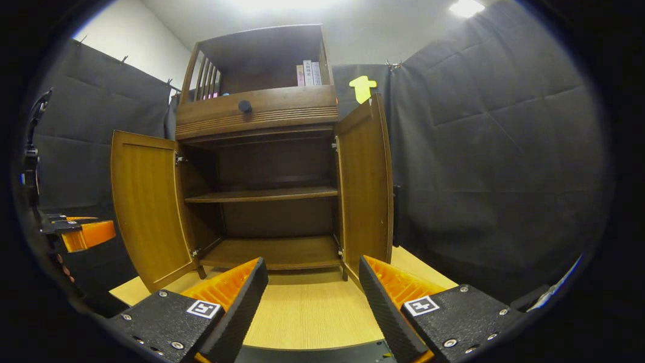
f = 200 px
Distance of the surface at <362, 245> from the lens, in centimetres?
About 46.8 cm.
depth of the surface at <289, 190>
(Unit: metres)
About 0.708 m from the camera.
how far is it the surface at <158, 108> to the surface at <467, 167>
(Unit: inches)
roughly 73.8 in
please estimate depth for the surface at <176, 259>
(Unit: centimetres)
The camera is 47.0 cm from the surface at <176, 259>.
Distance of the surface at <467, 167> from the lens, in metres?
0.707 m from the camera.
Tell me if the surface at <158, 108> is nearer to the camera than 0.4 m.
no
